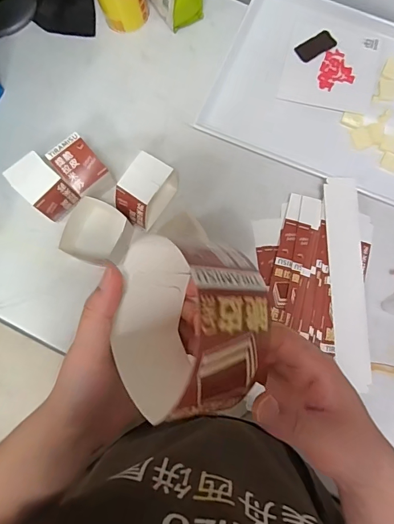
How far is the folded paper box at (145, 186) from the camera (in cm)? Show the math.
Endpoints: (169, 165), (129, 221)
Physical size ≈ 11.1 cm
Apparent size = √((169 − 129)² + (221 − 165)²) = 69 px
Focal length ≈ 400 px
Distance from the camera = focal length × physical size / apparent size = 400 × 11.1 / 69 = 64.3 cm
